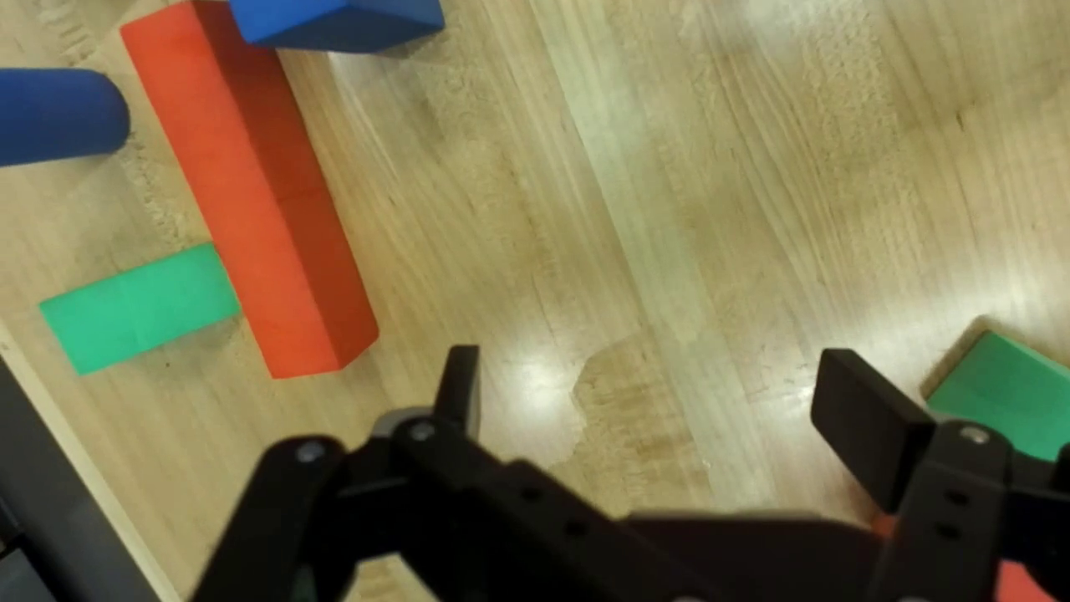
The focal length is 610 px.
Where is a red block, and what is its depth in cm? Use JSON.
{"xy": [250, 193], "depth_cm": 24.2}
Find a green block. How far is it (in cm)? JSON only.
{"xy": [143, 304], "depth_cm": 27.7}
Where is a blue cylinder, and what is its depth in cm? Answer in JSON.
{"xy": [58, 114], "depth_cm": 25.2}
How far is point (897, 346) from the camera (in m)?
0.243
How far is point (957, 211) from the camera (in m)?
0.223
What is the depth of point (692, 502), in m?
0.290
